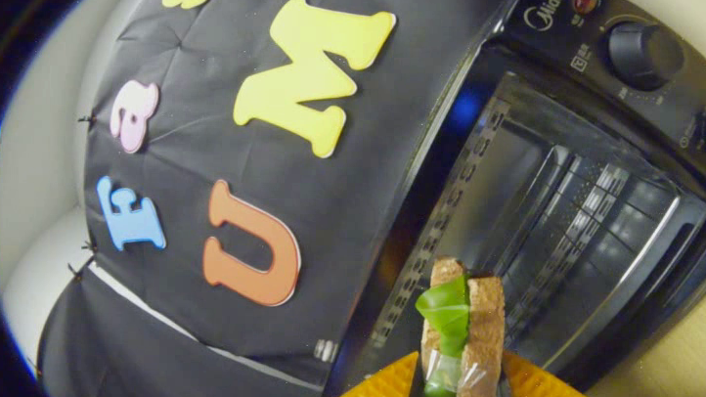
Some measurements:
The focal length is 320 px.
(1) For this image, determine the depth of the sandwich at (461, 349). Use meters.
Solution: Approx. 0.10 m.
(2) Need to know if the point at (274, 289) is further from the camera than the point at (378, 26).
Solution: Yes.
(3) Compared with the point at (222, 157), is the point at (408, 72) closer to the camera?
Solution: Yes.
